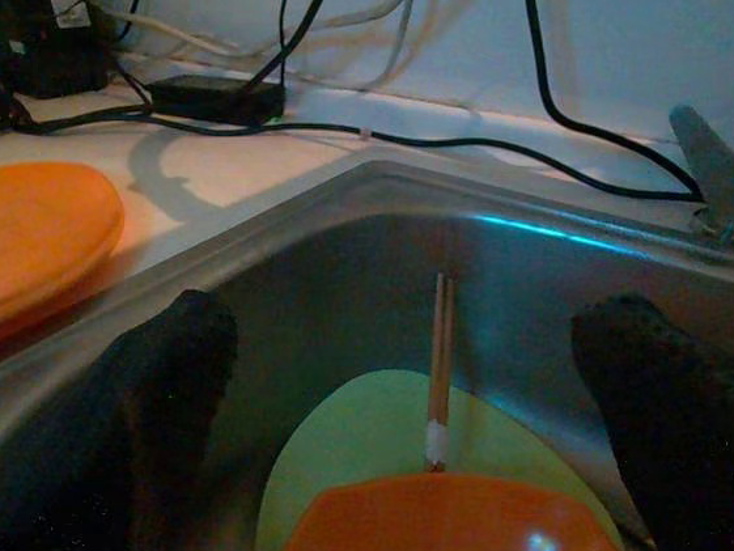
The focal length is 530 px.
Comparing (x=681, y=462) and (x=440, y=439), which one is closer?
(x=681, y=462)

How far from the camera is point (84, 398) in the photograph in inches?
2.61

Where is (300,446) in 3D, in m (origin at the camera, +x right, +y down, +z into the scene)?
(-0.048, 0.122, 0.373)

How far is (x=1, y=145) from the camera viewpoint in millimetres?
475

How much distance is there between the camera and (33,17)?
581 millimetres

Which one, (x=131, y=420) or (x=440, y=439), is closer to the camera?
(x=131, y=420)

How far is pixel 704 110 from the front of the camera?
1.152 feet

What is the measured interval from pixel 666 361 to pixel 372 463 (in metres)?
0.31

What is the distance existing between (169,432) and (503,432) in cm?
34.9

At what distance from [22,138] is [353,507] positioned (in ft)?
1.49

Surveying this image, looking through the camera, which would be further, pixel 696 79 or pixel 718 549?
pixel 696 79

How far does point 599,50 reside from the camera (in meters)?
0.37

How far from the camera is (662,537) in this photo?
7.4 centimetres

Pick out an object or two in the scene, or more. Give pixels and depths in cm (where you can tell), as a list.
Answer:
- orange bowl (454, 537)
- green plate (363, 452): 37.1 cm

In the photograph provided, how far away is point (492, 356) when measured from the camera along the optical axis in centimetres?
39.7

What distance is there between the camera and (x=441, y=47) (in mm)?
441

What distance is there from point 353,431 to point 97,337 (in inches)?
7.92

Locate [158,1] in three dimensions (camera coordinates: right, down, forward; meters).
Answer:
(-0.236, -0.310, 0.594)
